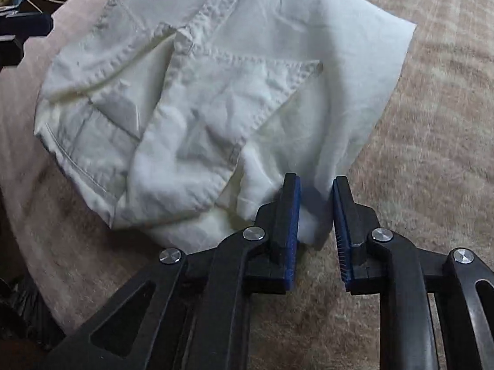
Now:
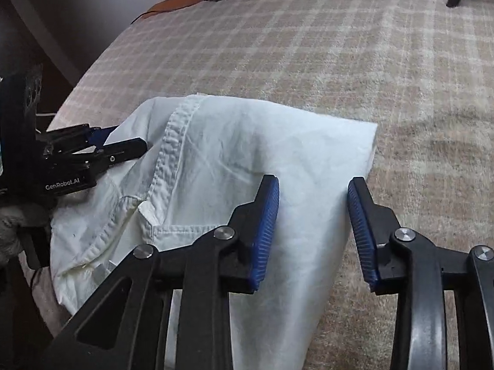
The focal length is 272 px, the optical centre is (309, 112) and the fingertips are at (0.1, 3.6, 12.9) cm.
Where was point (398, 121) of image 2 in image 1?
[425, 39]
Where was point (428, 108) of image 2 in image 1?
[451, 38]
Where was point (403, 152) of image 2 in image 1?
[427, 59]
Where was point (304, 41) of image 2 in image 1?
out of view
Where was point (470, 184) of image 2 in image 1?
[479, 99]
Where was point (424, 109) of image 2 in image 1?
[448, 38]
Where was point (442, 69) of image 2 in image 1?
[465, 21]
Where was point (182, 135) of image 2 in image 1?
out of view
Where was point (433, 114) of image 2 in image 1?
[455, 43]
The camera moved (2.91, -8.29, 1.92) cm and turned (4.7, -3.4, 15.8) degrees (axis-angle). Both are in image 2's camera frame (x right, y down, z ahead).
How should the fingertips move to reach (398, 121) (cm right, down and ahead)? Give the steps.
Same point in image 1: (425, 39)
Lens distortion: too large to triangulate
Depth ≈ 20.5 cm
Right of the camera ≈ 6.9 cm
Down from the camera ≈ 0.8 cm
From the fingertips = (right, down, depth) - fingertips = (6.9, 0.8, 20.5) - (0.1, 3.6, 12.9) = (6.8, -2.8, 7.6) cm
Between the fingers? no
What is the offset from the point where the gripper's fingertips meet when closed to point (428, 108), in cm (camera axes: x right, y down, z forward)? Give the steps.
Same point in image 1: (451, 38)
Lens distortion: too large to triangulate
Depth ≈ 20.6 cm
Right of the camera ≈ 9.7 cm
Down from the camera ≈ -0.3 cm
From the fingertips = (right, down, depth) - fingertips = (9.7, -0.3, 20.6) - (0.1, 3.6, 12.9) = (9.6, -3.9, 7.7) cm
Between the fingers? no
